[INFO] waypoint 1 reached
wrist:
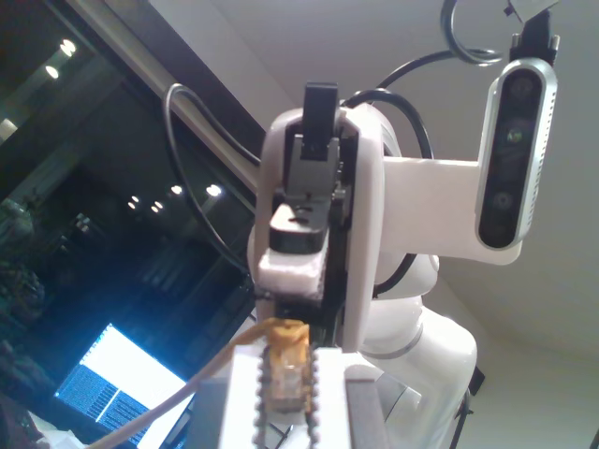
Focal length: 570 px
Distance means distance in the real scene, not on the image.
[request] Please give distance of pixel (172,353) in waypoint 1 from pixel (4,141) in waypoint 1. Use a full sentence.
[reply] Pixel (172,353) in waypoint 1 and pixel (4,141) in waypoint 1 sit about 1.43 m from each other.
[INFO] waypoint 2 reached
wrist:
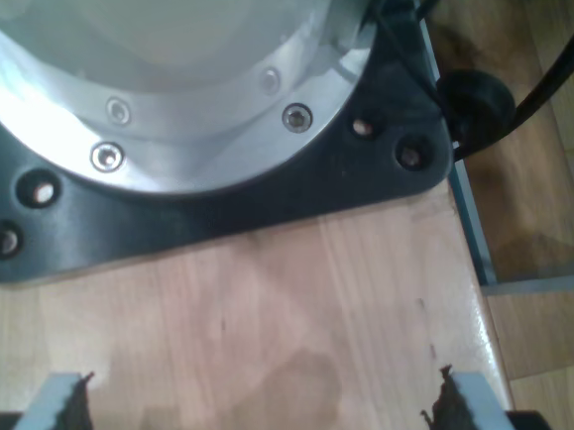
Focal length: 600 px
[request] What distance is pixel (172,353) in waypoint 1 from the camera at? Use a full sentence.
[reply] Along the camera's viewing axis, pixel (172,353) in waypoint 1 is 3.29 m out.
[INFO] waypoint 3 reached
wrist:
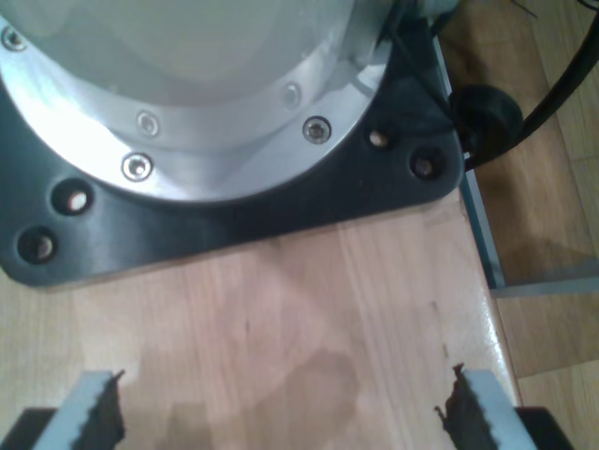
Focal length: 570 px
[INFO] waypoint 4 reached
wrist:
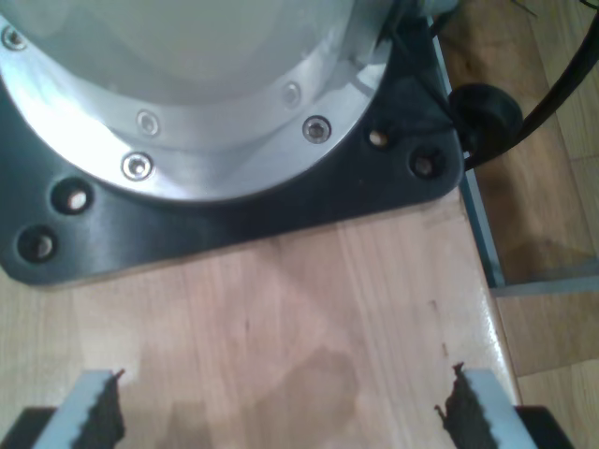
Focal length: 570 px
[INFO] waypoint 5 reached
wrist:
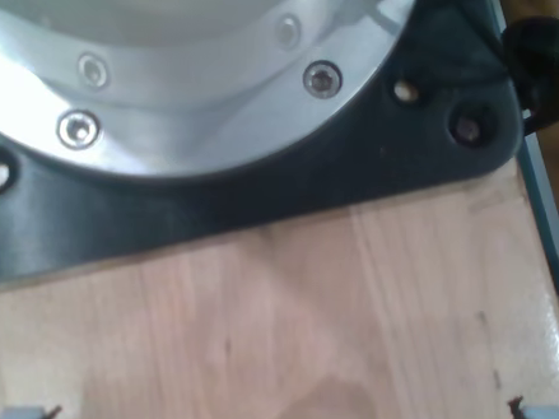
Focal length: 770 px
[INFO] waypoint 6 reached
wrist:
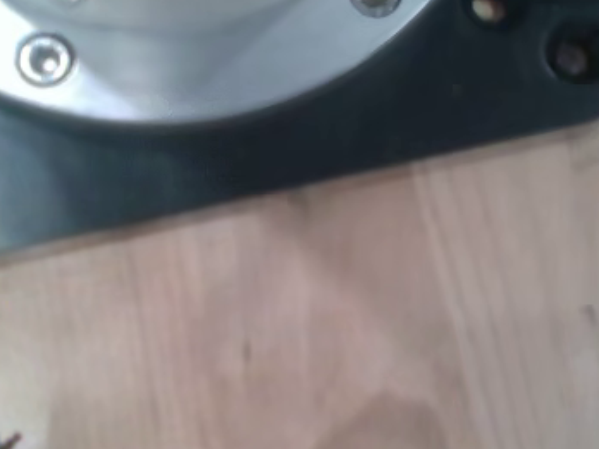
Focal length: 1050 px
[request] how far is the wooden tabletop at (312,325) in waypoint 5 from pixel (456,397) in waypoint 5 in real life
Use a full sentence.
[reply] Pixel (456,397) in waypoint 5 and the wooden tabletop at (312,325) in waypoint 5 sit about 0.04 m from each other.
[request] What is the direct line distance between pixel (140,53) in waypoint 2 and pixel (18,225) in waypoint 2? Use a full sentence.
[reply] The Euclidean distance from pixel (140,53) in waypoint 2 to pixel (18,225) in waypoint 2 measures 0.10 m.
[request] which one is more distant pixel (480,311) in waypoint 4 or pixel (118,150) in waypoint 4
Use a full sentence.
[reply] Comparing pixel (480,311) in waypoint 4 with pixel (118,150) in waypoint 4, the object at greater depth is pixel (480,311) in waypoint 4.
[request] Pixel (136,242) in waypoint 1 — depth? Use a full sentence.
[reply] The estimated depth of pixel (136,242) in waypoint 1 from the camera is 3.21 m.
